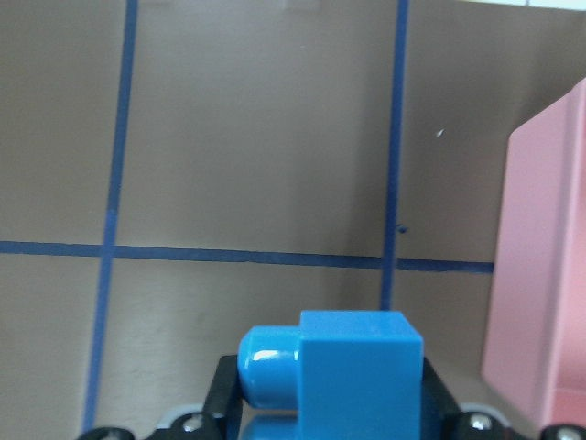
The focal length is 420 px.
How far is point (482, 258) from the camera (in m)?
0.37
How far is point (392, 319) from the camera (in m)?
0.15
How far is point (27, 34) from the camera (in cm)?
35.6
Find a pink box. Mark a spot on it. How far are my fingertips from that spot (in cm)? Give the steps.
Where the fingertips would meet: at (328, 373), depth ≈ 16.0 cm
Pink box: at (534, 366), depth ≈ 29.1 cm
Ahead = object depth − fingertip depth = 29.1 − 16.0 = 13.1 cm
Right of the fingertips ≈ 15.2 cm
Down from the fingertips ≈ 4.3 cm
Total distance = √(ahead² + right² + down²) = √(13.1² + 15.2² + 4.3²) = 20.5 cm
